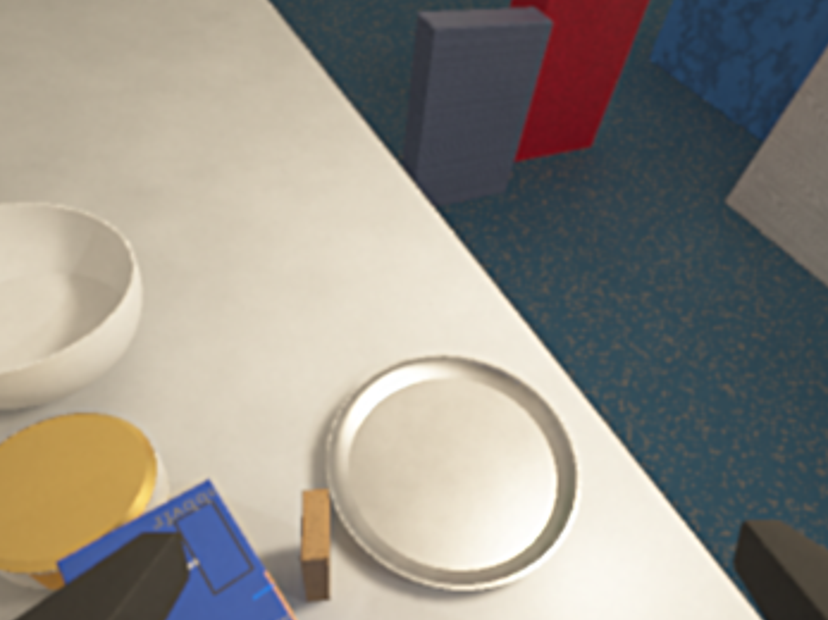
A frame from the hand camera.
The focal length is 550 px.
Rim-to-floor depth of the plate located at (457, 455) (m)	0.010
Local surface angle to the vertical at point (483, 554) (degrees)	89
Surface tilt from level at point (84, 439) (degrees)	0
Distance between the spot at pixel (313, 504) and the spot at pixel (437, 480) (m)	0.106
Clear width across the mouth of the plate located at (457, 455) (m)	0.157
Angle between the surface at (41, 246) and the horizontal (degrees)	71
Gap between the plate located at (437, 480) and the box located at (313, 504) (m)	0.009
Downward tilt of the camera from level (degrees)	47
